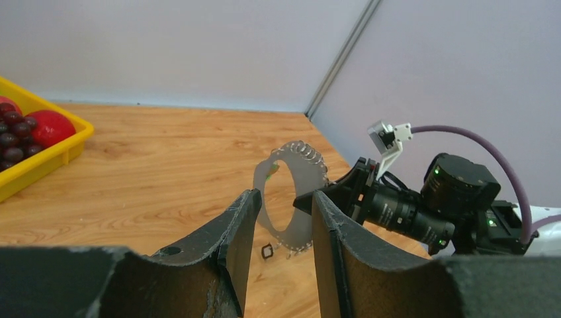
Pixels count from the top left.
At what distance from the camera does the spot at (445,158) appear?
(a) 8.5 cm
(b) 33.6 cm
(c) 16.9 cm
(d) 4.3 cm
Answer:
b
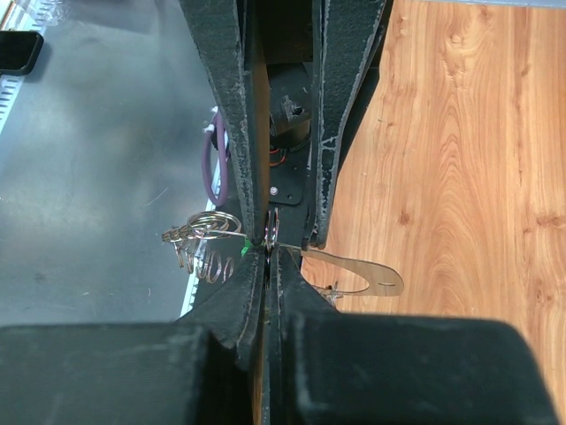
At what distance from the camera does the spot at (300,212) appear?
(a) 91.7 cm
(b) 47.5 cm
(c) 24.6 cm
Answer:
b
